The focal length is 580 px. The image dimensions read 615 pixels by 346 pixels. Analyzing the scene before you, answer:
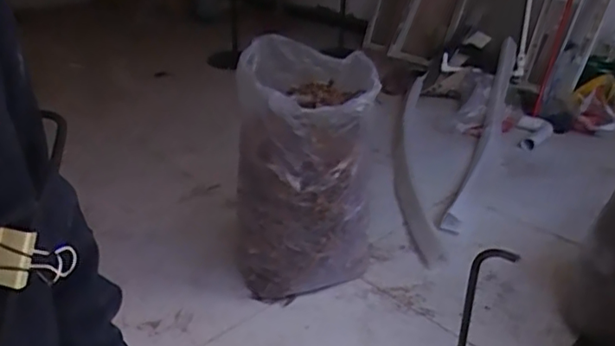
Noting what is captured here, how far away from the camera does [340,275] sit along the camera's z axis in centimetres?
186.4

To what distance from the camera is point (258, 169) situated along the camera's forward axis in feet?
5.551

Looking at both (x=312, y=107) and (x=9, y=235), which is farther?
(x=312, y=107)

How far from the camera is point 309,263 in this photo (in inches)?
70.09

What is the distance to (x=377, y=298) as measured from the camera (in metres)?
1.910

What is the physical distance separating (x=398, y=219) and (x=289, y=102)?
807 mm

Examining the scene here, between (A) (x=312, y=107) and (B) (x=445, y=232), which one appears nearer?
(A) (x=312, y=107)

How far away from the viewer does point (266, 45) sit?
1917 millimetres

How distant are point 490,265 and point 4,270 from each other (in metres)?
1.872

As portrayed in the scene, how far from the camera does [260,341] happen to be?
5.827ft

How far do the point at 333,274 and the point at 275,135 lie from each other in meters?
0.477

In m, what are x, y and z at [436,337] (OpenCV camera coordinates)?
(0.383, 0.490, 1.733)

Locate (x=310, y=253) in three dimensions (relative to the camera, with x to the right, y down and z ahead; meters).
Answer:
(0.010, 0.241, 1.759)

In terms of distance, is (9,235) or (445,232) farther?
(445,232)

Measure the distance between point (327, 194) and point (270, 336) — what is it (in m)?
0.485

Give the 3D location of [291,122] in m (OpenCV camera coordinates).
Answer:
(-0.046, -0.140, 1.616)

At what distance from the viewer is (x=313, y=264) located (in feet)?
5.802

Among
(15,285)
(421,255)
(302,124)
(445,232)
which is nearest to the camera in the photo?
(15,285)

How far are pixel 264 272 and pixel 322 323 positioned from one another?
0.244 meters

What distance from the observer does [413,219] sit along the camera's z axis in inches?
86.15

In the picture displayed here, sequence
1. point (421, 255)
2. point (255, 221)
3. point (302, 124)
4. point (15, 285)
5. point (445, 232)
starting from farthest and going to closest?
point (445, 232), point (421, 255), point (255, 221), point (302, 124), point (15, 285)

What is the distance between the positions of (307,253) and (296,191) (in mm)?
197

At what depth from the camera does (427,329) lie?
176.9 cm
